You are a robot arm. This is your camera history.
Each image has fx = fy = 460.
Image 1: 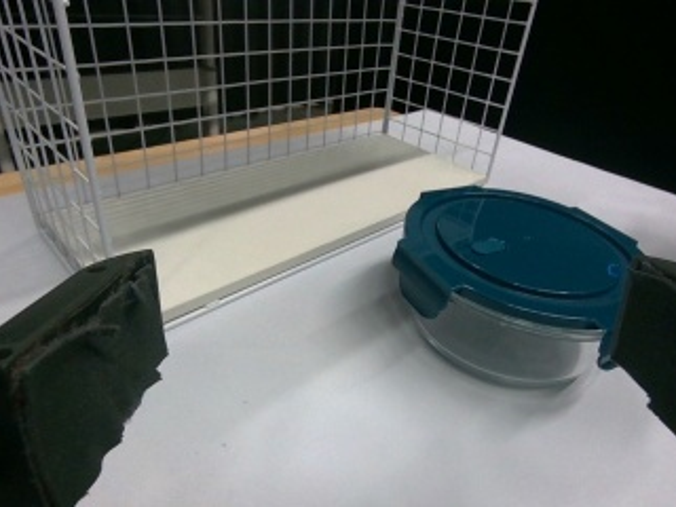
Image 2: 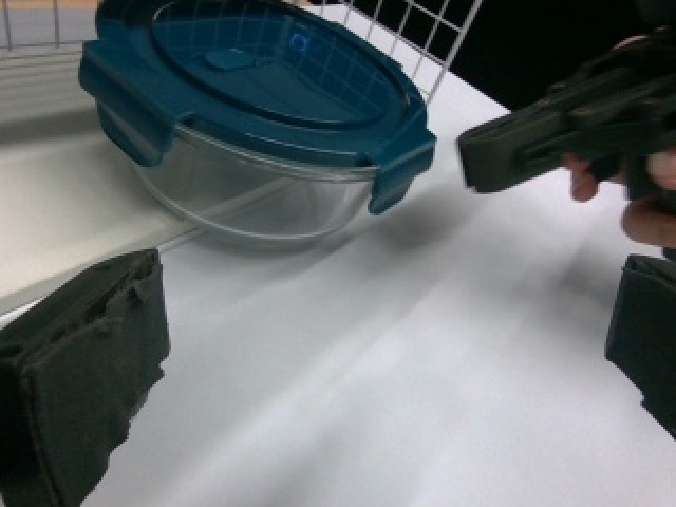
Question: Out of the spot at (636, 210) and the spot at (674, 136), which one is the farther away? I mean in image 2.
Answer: spot at (636, 210)

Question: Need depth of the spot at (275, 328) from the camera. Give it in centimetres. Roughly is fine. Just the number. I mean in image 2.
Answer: 21

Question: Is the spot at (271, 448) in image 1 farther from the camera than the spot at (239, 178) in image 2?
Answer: yes

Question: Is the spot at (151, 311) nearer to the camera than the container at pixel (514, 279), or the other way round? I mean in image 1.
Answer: spot at (151, 311)

